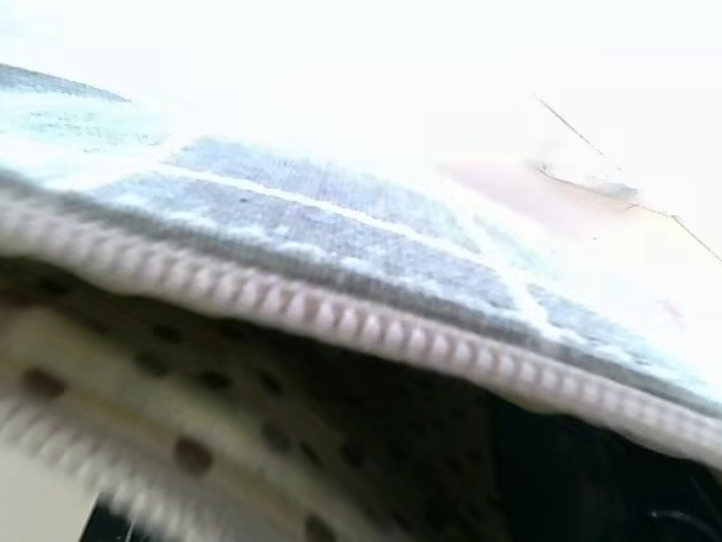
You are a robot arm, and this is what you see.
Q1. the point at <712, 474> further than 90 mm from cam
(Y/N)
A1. N

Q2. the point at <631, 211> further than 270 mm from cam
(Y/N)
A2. N

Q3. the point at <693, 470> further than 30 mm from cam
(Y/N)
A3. Y

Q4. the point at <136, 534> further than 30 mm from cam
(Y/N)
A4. Y

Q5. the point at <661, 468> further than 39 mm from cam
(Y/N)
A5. Y

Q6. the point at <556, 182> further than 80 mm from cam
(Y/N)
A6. Y

